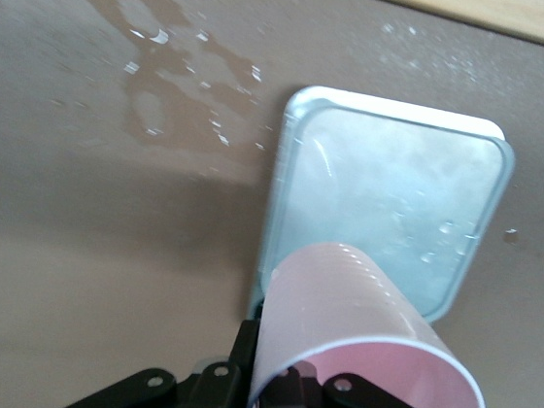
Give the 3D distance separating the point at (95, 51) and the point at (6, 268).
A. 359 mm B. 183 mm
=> B. 183 mm
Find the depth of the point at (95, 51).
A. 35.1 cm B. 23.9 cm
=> B. 23.9 cm
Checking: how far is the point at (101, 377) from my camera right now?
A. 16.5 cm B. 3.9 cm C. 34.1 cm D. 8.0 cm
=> C. 34.1 cm
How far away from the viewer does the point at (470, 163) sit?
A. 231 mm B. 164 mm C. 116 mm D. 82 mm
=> A. 231 mm
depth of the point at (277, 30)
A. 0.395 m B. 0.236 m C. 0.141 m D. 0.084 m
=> B. 0.236 m
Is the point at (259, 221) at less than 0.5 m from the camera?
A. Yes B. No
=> A. Yes
